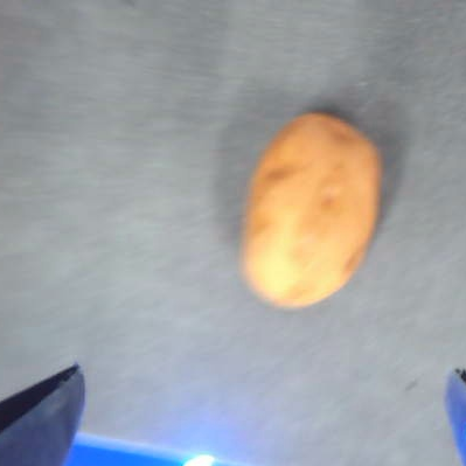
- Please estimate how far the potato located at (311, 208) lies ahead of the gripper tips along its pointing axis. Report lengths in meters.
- Approx. 0.132 meters
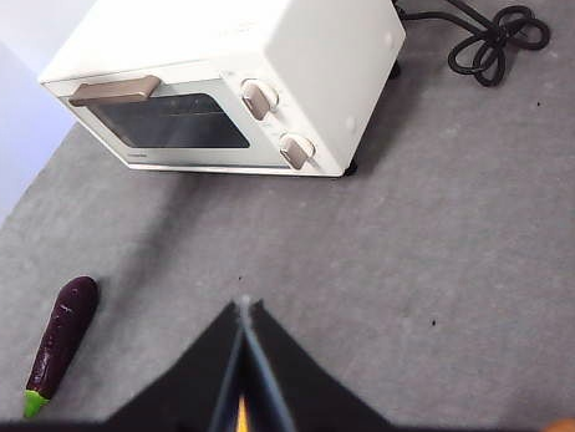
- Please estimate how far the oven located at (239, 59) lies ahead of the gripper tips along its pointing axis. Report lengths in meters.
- Approx. 0.359 meters
